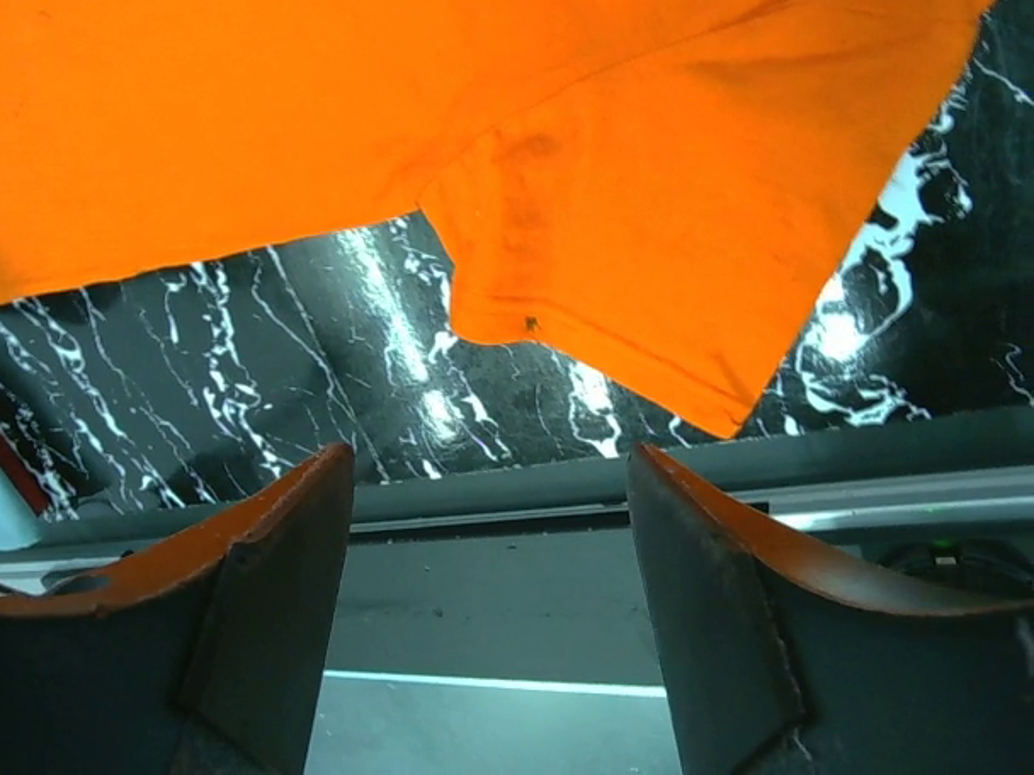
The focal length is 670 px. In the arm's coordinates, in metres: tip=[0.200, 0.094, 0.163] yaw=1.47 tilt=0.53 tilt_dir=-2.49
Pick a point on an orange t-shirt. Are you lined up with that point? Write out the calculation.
Orange t-shirt: at (647, 150)
Going straight down, the gripper lands at: (629, 257)
Gap right in the image: about 0.004 m
Gap up in the image: about 0.043 m
Image right, in the arm's axes = (cos(yaw), sin(yaw)) = (cos(1.47), sin(1.47)) = (0.101, 0.995)
Image up, in the arm's axes = (-sin(yaw), cos(yaw)) = (-0.995, 0.101)
Move = gap right * image right + gap up * image up = 0.004 * (0.101, 0.995) + 0.043 * (-0.995, 0.101) = (-0.042, 0.008) m
Goal = tip + move = (0.200, 0.094) + (-0.042, 0.008) = (0.158, 0.102) m
Length of the move = sqrt((-0.042)^2 + 0.008^2) = 0.043 m
Lined up (within 0.02 m)? 0.043 >= 0.02, so no
